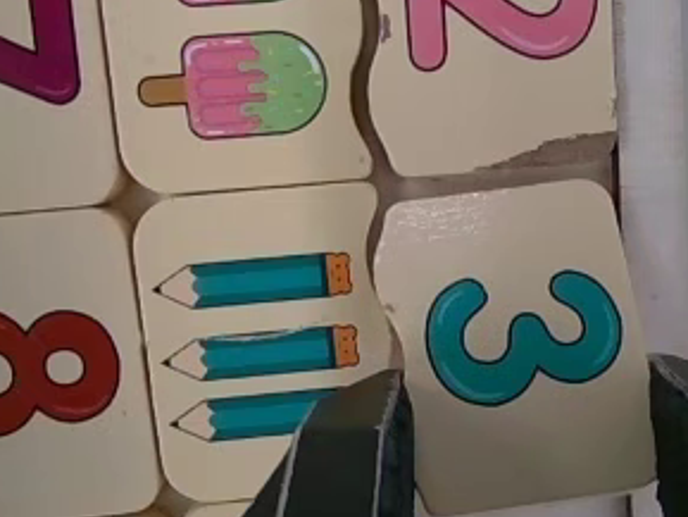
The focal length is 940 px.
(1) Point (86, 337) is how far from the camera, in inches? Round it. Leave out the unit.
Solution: 4
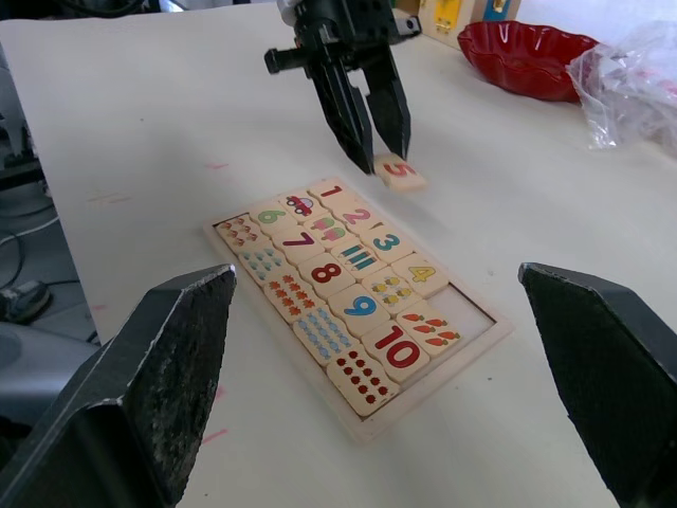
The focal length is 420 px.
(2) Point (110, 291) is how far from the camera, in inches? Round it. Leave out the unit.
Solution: 11
